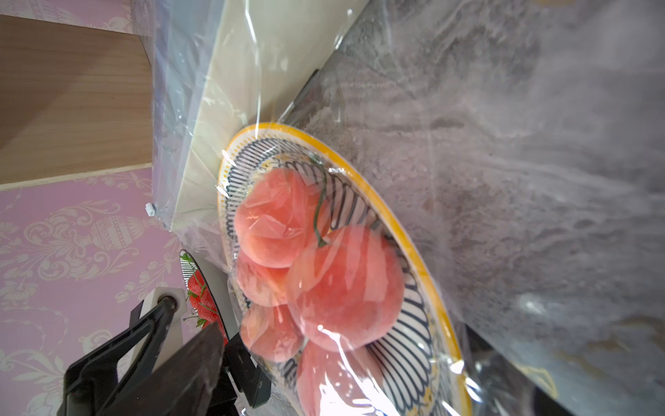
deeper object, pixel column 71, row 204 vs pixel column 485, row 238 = pixel column 71, row 204
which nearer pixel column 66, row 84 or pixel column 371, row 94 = pixel column 371, row 94
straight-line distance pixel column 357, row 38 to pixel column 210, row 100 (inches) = 3
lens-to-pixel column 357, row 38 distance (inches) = 4
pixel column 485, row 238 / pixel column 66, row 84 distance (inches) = 19
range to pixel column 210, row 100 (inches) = 4
